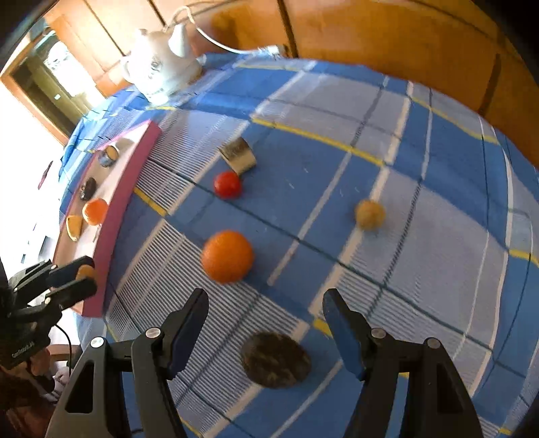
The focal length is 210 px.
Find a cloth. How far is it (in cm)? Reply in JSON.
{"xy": [275, 213], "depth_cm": 17.7}
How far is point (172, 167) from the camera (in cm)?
23.4
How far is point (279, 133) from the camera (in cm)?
21.1
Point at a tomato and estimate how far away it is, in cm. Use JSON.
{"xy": [227, 184], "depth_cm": 17.8}
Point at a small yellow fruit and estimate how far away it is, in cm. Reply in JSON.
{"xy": [370, 214], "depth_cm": 13.9}
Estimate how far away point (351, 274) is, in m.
0.14
